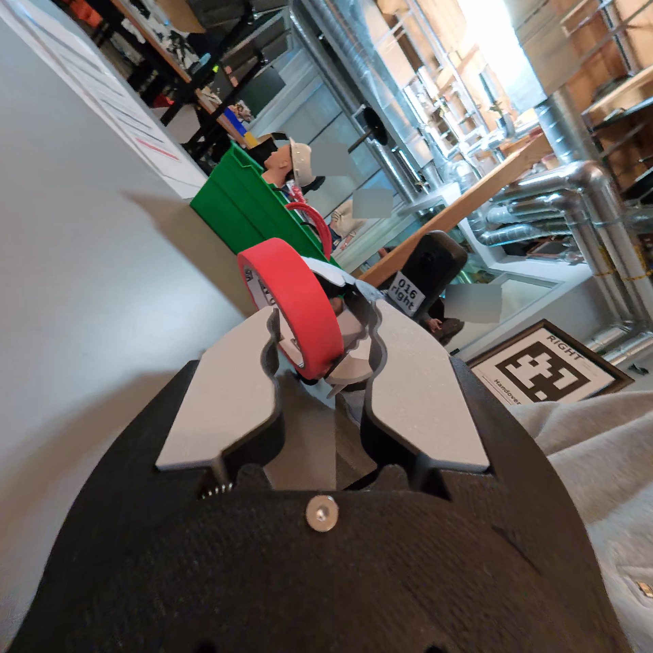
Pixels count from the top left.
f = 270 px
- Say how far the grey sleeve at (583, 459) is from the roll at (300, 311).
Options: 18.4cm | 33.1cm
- 33.1cm
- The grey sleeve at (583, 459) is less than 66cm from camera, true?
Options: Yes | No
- Yes
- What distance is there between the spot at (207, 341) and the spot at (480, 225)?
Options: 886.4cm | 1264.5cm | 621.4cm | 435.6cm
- 435.6cm
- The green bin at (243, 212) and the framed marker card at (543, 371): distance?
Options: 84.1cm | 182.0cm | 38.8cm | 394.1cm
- 84.1cm
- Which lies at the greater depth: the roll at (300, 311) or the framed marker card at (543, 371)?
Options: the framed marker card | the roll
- the framed marker card
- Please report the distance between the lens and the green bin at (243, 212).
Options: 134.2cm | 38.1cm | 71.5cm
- 38.1cm
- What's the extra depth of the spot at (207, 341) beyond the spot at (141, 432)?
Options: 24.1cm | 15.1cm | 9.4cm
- 15.1cm
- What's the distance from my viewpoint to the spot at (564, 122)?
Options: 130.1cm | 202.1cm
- 202.1cm
